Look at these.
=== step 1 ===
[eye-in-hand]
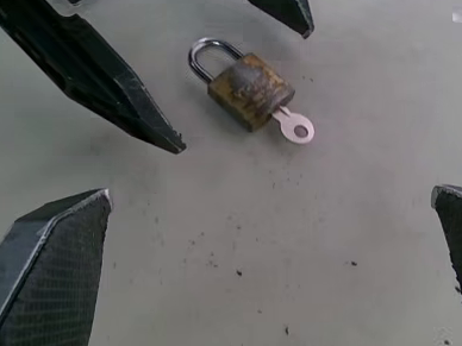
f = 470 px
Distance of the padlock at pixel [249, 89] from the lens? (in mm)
That's 176 mm.

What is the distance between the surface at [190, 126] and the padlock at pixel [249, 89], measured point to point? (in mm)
26 mm or so.

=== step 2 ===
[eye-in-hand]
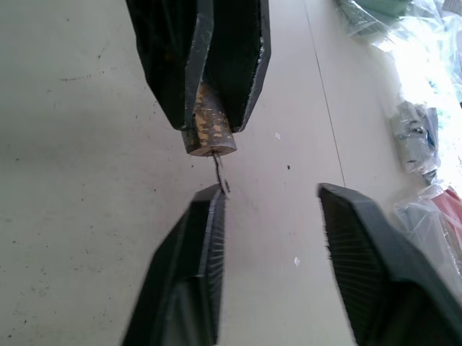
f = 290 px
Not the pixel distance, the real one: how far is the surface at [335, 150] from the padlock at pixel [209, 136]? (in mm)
The distance is about 226 mm.

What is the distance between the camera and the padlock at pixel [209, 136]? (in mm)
Depth: 91 mm.

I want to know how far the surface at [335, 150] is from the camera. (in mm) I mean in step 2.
It's 286 mm away.

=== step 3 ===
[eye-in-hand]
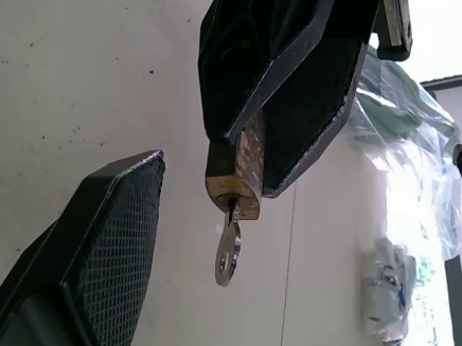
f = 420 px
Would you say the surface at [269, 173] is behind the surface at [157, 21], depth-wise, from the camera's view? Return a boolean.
False

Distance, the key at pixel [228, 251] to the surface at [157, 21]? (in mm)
Estimated: 158 mm.

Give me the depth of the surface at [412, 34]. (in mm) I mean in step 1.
Maybe 205 mm.

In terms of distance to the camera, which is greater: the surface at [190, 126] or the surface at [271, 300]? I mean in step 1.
Farther: the surface at [190, 126]

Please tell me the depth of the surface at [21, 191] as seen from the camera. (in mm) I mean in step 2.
Maybe 103 mm.

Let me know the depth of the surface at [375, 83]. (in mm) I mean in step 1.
193 mm or so.

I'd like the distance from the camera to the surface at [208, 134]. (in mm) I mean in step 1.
Depth: 180 mm.

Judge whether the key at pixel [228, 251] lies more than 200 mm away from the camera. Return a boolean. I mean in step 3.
False

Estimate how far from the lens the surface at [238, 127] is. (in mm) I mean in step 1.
Roughly 182 mm.

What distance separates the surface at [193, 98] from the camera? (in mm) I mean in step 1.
About 186 mm from the camera.

